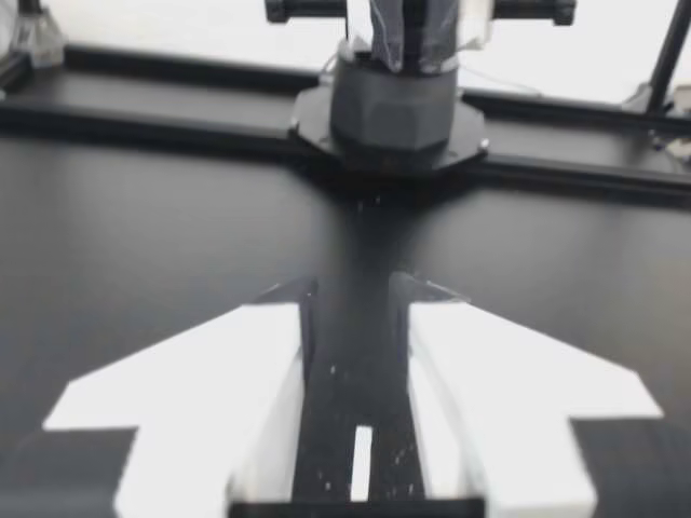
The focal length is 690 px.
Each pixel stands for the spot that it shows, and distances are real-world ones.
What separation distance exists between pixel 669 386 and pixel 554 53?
596 millimetres

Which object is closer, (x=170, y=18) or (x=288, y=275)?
(x=288, y=275)

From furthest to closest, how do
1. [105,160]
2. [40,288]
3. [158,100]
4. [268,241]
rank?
[158,100] > [105,160] > [268,241] > [40,288]

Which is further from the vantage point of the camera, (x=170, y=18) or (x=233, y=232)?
(x=170, y=18)

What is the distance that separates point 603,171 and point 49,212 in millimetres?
512

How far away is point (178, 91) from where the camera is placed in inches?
30.89

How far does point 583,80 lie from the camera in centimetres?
92.8

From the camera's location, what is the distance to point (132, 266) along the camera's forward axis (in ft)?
1.713

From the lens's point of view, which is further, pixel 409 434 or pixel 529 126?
pixel 529 126

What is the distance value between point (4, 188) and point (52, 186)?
0.125 feet

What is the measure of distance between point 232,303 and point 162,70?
43.9cm

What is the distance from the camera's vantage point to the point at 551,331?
50.3 centimetres

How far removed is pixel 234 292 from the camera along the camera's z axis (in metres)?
0.508

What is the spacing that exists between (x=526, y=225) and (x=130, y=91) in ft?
1.525

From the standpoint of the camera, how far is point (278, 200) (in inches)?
24.28

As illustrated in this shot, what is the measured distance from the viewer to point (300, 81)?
0.821m

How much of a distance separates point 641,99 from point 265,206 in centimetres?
48.4

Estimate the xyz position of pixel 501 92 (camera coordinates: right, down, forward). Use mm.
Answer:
(161, -196, 826)

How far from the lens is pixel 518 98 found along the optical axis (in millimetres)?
816

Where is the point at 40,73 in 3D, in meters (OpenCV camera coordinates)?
(-0.376, -0.210, 0.793)

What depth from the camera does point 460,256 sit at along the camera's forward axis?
1.875ft

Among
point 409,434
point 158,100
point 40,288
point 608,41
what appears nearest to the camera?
point 409,434

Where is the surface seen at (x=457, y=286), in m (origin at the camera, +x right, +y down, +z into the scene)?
(0.070, 0.024, 0.538)
